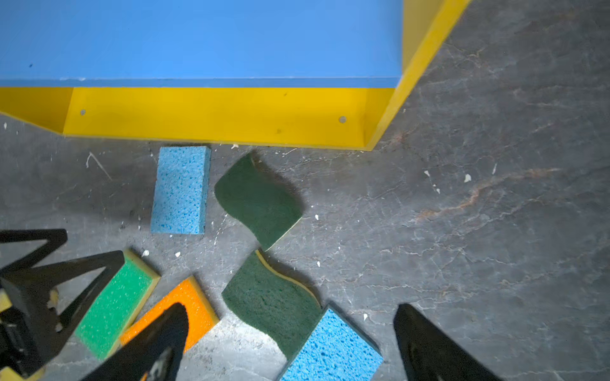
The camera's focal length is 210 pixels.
Input: To grasp the light blue sponge at 183,170, what opening width is needed (centimetres)? No need to be exact.
Output: Around 8 cm, I'd say.
Input: the light blue sponge at 183,170 vs the green sponge at 267,299, which is further away
Output: The light blue sponge is more distant.
Input: Is it the blue board at 68,43 or the orange sponge at 187,294 that's farther from the camera?
Output: the orange sponge
Input: How long is the green sponge at 267,299 in actual size (centimetres)? No need to be exact.
Output: 11 cm, roughly.
